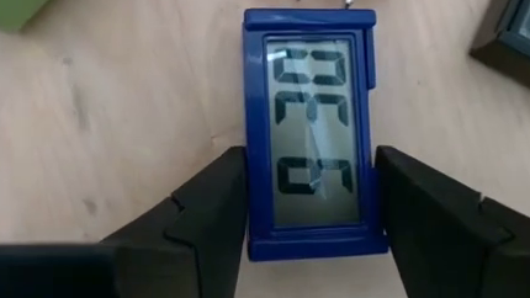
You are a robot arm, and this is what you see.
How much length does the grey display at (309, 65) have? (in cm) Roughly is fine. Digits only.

4

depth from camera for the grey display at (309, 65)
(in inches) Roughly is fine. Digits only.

4

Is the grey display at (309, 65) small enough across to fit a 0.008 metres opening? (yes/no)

No.

